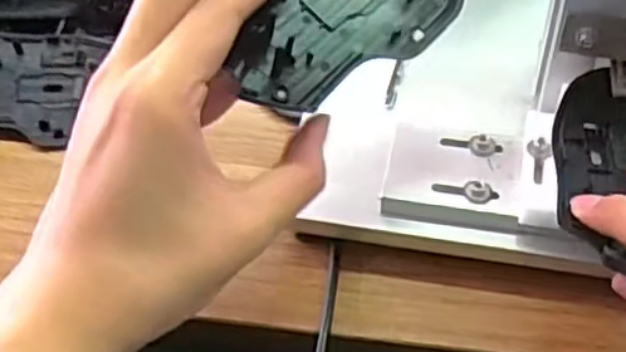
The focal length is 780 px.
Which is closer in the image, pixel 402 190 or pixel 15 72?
pixel 402 190

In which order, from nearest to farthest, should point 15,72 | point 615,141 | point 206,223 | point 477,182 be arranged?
point 206,223 → point 615,141 → point 477,182 → point 15,72

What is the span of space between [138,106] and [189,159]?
2.3 cm

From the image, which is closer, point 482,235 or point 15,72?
point 482,235

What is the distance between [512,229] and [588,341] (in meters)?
0.055

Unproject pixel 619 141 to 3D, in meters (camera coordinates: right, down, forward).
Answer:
(0.125, -0.014, 0.310)

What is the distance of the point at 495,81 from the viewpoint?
1.355 feet

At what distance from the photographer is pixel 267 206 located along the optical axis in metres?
0.274

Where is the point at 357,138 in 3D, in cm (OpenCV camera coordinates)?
(2.2, -1.8, 37.8)

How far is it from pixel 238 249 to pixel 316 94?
6.5 cm

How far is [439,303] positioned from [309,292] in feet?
0.195

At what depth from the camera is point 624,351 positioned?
30.5 centimetres

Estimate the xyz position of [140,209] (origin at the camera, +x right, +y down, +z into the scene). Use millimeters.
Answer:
(-54, 10, 251)

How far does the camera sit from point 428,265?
0.357 metres

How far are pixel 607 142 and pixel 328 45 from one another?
0.395 ft

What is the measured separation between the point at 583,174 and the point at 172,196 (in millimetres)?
156

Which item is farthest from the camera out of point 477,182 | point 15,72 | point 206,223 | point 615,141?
point 15,72

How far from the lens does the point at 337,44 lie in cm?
29.5

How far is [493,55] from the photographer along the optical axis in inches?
16.93

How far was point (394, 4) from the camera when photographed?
0.302m

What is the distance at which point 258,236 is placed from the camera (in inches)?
10.76

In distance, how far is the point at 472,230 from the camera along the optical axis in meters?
0.338

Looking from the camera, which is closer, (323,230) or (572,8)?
(572,8)
